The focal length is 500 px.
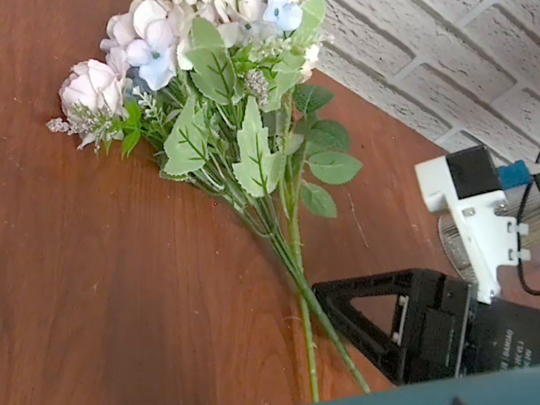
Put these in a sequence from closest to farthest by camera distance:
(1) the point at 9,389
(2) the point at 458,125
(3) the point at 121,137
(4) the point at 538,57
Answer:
(1) the point at 9,389
(3) the point at 121,137
(4) the point at 538,57
(2) the point at 458,125

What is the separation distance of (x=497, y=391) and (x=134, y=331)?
0.19 m

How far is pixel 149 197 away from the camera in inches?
12.80

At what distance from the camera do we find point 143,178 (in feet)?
1.08

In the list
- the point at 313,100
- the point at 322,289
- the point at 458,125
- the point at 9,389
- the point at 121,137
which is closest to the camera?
the point at 9,389

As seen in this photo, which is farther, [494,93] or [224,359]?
[494,93]

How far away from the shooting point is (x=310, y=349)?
14.25 inches

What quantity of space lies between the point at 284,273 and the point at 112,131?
0.528 feet

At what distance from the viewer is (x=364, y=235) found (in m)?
0.48

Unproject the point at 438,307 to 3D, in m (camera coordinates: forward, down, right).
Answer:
(0.348, 0.060, 0.103)

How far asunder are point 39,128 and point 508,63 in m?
0.56

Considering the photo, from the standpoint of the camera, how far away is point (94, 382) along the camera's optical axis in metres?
0.25

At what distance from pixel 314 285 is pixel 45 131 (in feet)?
0.72

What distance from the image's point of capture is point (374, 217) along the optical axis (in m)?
0.50

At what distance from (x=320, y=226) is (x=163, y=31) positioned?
210 mm

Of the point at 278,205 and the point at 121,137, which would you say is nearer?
the point at 121,137

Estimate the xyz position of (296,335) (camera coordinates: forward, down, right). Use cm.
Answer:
(36.3, 8.3, 1.5)

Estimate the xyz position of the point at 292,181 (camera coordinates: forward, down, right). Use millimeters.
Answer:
(391, -16, 14)

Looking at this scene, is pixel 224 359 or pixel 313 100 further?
pixel 313 100

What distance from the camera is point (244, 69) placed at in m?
0.32

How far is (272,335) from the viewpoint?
0.35 metres

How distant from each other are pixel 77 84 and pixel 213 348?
170 millimetres

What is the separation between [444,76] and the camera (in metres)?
0.64
